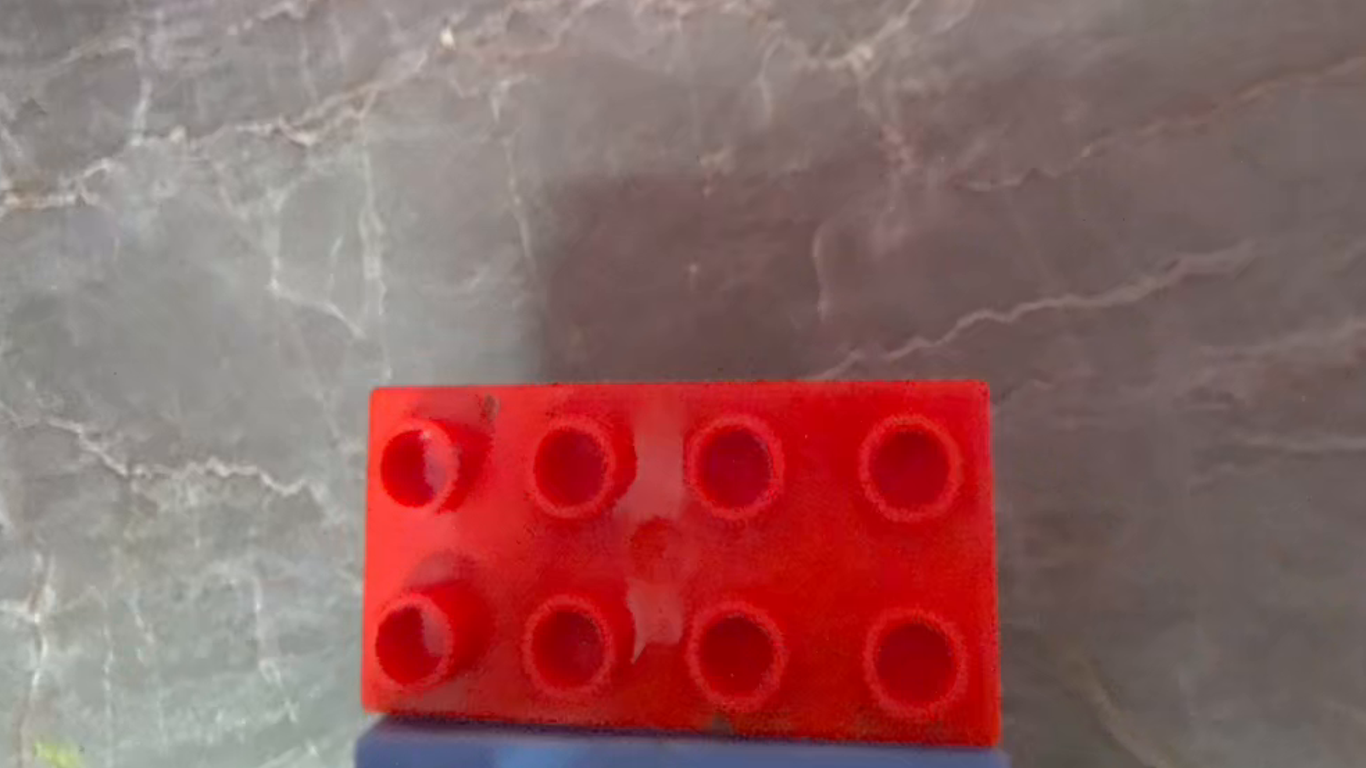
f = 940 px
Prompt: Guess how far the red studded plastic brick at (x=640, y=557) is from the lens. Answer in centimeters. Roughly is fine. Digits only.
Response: 9

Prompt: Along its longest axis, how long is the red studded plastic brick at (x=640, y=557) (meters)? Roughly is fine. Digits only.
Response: 0.06

